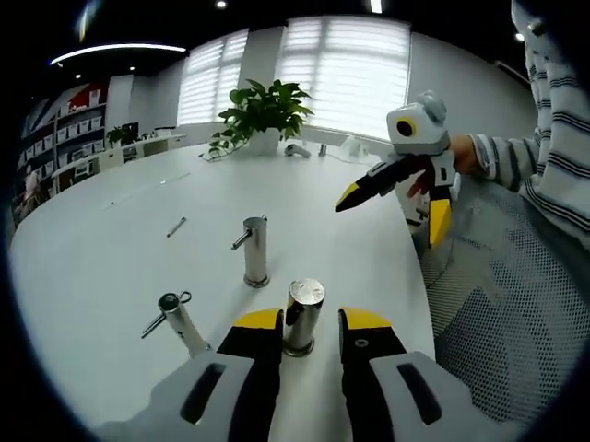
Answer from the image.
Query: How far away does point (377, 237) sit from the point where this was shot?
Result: around 0.30 m
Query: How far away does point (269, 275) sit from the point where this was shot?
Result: around 0.19 m
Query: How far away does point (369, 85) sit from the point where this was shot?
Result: around 1.83 m
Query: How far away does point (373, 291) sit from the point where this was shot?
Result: around 0.19 m
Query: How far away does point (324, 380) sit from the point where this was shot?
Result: around 0.10 m
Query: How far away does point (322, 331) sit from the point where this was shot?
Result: around 0.14 m
